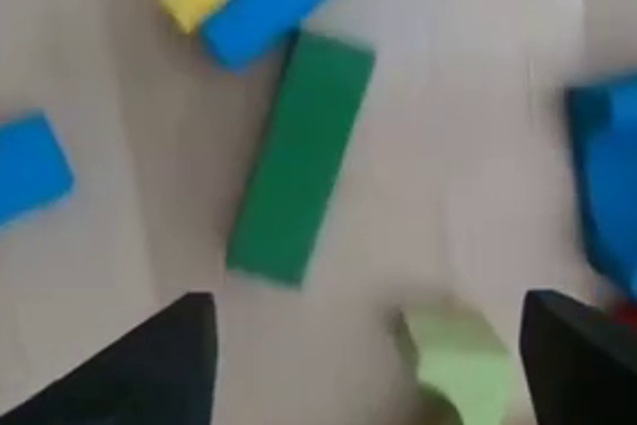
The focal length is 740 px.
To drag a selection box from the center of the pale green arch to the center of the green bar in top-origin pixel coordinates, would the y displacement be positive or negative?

negative

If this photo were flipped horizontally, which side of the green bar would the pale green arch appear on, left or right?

left

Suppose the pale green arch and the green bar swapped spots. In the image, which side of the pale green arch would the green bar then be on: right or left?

right

